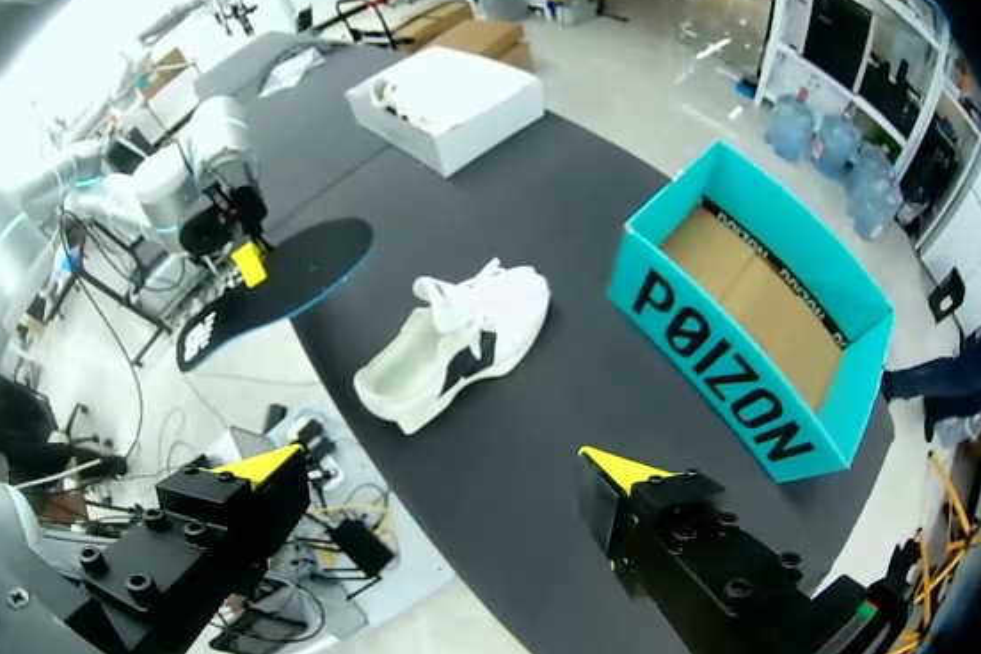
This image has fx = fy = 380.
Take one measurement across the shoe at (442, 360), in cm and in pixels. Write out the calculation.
True span ≈ 24.4 cm
Edge pixels: (400, 427), (502, 269)
Span in pixels = sqrt((502 - 400)^2 + (427 - 269)^2) = 188 px
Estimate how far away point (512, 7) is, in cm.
258.9
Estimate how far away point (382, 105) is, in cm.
73.1
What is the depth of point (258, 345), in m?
1.60
